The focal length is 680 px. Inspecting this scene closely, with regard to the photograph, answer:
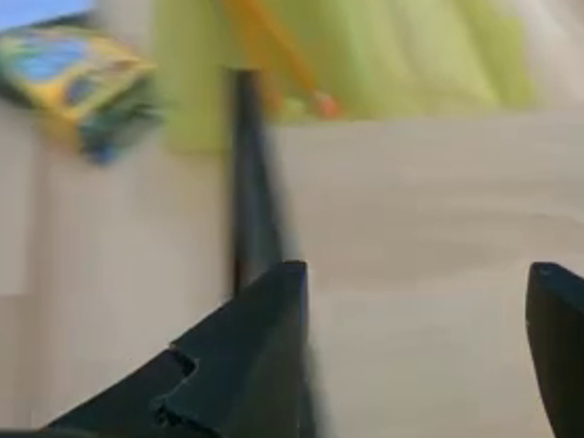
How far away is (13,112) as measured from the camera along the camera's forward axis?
0.475m

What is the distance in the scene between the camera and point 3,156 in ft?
1.484

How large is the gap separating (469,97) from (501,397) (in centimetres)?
33.8

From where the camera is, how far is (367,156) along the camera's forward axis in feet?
0.940

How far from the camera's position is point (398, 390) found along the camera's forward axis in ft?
0.748

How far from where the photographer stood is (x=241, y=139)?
0.827ft

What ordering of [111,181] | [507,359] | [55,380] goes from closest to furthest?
[507,359]
[55,380]
[111,181]

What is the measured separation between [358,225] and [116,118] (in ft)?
0.831

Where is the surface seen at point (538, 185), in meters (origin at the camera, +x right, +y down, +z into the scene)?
(0.108, -0.014, 0.286)

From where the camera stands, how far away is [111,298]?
1.318 ft

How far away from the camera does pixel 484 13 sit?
1.906 feet

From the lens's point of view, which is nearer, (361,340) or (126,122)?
(361,340)

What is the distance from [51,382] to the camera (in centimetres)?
37.2

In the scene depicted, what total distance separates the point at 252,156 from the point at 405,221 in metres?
0.069

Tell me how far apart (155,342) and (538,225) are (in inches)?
8.68

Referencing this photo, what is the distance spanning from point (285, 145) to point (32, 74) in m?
0.251

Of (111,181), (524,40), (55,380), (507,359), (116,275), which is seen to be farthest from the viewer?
(524,40)

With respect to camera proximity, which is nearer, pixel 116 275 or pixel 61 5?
pixel 116 275

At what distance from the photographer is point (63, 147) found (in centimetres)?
46.0

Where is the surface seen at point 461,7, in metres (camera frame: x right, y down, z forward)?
(0.152, -0.189, 0.584)

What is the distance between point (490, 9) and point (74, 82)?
36.0 centimetres

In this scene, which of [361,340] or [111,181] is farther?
[111,181]

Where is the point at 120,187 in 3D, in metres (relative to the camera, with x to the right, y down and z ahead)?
(-0.108, -0.021, 0.446)
